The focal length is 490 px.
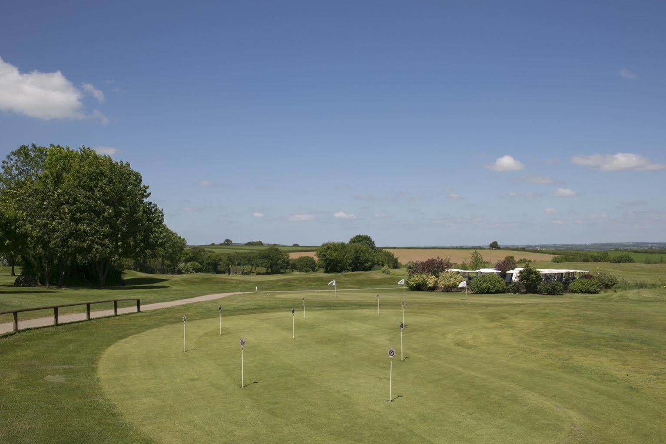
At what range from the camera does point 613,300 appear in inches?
1531

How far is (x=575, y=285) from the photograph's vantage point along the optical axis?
57.1 m

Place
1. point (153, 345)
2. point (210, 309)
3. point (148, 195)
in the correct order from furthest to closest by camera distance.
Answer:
point (148, 195), point (210, 309), point (153, 345)

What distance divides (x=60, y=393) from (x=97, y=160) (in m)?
55.8

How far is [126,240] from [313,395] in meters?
50.8

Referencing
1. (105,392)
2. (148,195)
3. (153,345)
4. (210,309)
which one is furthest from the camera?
(148,195)

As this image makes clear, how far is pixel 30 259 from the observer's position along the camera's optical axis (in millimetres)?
64728

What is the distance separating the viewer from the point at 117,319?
30.4 m

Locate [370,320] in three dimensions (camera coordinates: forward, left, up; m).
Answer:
(29.22, -2.33, -6.01)

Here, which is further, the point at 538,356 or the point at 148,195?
the point at 148,195

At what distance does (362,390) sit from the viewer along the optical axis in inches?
599

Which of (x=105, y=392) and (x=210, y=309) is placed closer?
(x=105, y=392)

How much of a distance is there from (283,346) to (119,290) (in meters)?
38.7

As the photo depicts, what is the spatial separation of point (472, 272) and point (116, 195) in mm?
46508

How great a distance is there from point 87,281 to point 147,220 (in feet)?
43.1

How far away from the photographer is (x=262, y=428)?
1202cm

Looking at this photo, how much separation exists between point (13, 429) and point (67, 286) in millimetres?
56946

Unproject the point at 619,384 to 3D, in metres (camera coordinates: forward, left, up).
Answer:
(16.05, -9.91, -5.62)

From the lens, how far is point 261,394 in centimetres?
1489

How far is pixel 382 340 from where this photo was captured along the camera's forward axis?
23237 mm

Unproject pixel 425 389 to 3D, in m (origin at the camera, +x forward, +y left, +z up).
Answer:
(15.49, -3.02, -5.46)

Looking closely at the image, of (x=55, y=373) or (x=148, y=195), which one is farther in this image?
(x=148, y=195)

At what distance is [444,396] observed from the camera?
1472 centimetres
